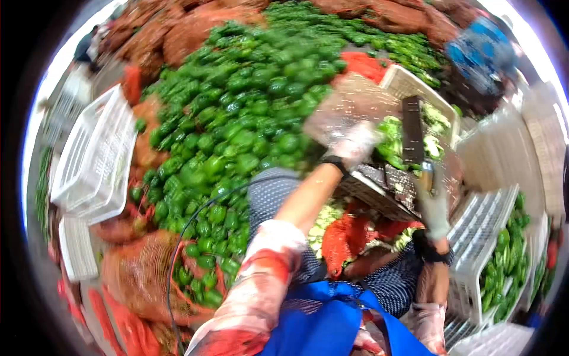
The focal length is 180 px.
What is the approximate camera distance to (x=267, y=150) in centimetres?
72.3

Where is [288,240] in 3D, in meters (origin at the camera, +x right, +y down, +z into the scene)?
(-0.018, 0.083, 0.260)

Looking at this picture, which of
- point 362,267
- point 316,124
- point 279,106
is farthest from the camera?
point 279,106

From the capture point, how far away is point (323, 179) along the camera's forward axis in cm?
31.8

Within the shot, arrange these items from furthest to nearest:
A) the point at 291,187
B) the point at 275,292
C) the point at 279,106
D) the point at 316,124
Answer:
1. the point at 279,106
2. the point at 316,124
3. the point at 291,187
4. the point at 275,292

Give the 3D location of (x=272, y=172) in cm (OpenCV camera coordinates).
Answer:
(-5.3, -2.1, 34.4)

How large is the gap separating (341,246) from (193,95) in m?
0.889

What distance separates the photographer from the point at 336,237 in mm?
661

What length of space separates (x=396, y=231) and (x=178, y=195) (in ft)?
3.188

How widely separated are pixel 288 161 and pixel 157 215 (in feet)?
2.198

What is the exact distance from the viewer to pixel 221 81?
0.655 m

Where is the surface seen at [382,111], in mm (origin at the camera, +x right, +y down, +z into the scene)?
(246, -219, 480)

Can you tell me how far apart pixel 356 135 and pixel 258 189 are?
224 millimetres

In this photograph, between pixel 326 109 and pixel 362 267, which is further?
pixel 362 267

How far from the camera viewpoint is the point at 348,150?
0.341 meters

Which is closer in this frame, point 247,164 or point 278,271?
point 278,271

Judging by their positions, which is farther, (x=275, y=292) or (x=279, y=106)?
(x=279, y=106)

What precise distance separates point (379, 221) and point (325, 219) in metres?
0.223

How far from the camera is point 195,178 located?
60.6 centimetres

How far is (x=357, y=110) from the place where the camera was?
481 mm

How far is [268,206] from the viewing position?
324 mm

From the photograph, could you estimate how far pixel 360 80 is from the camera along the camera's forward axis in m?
0.503

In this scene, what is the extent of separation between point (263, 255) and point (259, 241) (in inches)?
1.53
